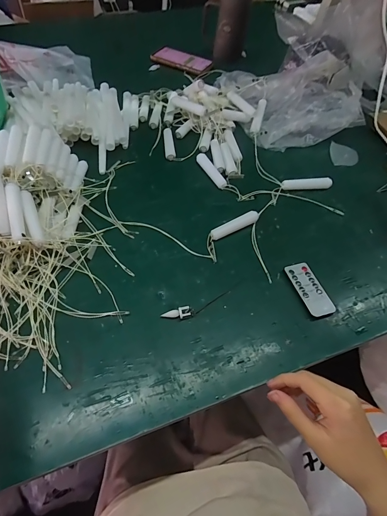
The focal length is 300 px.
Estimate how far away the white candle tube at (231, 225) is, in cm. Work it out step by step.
Opposite edges: (210, 237), (258, 213)
True size across the line of sight ≈ 8.8 cm
Size in pixels = √((258 - 210)² + (237 - 213)²) = 54 px
Depth = focal length × true size / size in pixels = 300 × 8.8 / 54 = 48.9 cm
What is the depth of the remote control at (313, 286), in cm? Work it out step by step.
Opposite edges: (293, 264), (327, 315)
True size across the line of sight ≈ 8.8 cm
Size in pixels = √((327 - 293)² + (315 - 264)²) = 61 px
Depth = focal length × true size / size in pixels = 300 × 8.8 / 61 = 43.3 cm
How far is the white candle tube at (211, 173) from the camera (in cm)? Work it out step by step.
Opposite edges: (197, 154), (224, 188)
True size across the line of sight ≈ 8.1 cm
Size in pixels = √((224 - 197)² + (188 - 154)²) = 43 px
Depth = focal length × true size / size in pixels = 300 × 8.1 / 43 = 56.5 cm
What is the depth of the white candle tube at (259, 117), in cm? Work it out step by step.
Opposite edges: (263, 98), (253, 135)
True size across the line of sight ≈ 8.1 cm
Size in pixels = √((263 - 253)² + (135 - 98)²) = 38 px
Depth = focal length × true size / size in pixels = 300 × 8.1 / 38 = 63.9 cm
